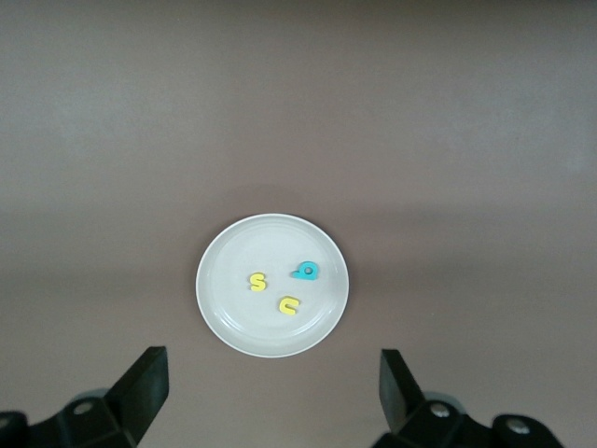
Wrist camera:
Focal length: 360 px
From the hand's current position, the plate near [234, 253] is to the left.
The forward offset of the plate near [234, 253] from the gripper's fingertips along the gripper's pointing direction is 31.3 cm.
